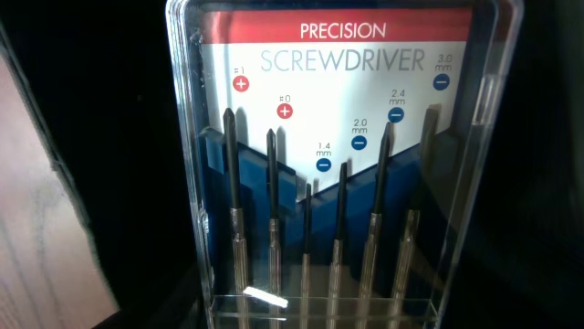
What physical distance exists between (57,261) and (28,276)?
2.0cm

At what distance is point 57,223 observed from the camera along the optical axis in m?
0.179

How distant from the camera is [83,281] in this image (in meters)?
0.186

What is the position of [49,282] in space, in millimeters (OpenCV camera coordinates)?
(-151, 75, 185)

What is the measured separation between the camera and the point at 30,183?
0.174 meters

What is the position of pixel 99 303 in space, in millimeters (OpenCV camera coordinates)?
(-123, 91, 190)

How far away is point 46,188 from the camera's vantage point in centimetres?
17.5

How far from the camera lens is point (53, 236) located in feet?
0.592

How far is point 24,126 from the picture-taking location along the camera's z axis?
0.552 ft

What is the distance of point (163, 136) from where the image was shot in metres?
0.169

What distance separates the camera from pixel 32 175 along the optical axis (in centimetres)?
17.3

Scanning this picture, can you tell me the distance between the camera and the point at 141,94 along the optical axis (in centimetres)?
16.3

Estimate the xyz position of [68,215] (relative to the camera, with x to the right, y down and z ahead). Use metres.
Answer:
(-0.135, 0.032, 0.179)

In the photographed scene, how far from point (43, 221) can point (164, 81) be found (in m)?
0.114
